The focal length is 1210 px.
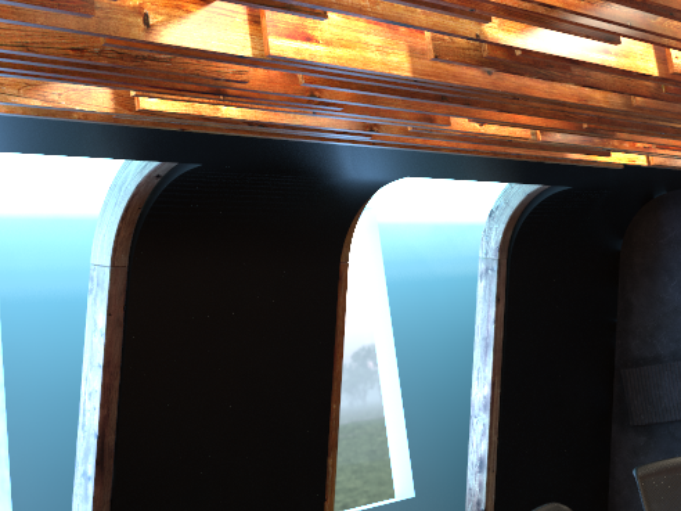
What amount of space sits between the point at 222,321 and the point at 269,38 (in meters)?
3.22

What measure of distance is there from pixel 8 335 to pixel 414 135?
3.03m

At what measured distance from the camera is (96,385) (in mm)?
6488

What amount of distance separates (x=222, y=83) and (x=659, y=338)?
635cm

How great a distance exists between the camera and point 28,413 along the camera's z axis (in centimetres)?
731

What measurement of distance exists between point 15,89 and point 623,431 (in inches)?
276

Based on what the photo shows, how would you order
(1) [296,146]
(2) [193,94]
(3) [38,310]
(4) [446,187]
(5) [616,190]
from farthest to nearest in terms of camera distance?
(4) [446,187] → (5) [616,190] → (3) [38,310] → (1) [296,146] → (2) [193,94]

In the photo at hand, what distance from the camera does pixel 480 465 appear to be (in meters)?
8.91

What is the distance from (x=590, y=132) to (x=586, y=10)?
2.03 metres

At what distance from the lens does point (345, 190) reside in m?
7.17

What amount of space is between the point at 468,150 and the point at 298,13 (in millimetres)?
2611

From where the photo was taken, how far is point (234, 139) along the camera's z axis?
18.4 feet

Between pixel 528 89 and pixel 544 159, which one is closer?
pixel 528 89

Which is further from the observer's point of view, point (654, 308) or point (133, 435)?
point (654, 308)

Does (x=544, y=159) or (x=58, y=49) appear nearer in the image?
(x=58, y=49)

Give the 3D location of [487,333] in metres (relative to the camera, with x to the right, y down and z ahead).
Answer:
(1.07, 0.56, 8.86)

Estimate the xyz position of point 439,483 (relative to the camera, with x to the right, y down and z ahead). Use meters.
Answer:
(0.78, 1.76, 9.69)

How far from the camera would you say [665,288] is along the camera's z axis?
31.7 ft

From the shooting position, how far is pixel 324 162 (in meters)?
6.43

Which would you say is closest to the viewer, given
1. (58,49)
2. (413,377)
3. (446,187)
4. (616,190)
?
(58,49)

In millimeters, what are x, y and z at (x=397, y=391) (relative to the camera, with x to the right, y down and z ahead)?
(452, 1034, 9575)

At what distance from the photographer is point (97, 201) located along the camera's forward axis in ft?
25.8

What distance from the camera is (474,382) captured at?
352 inches
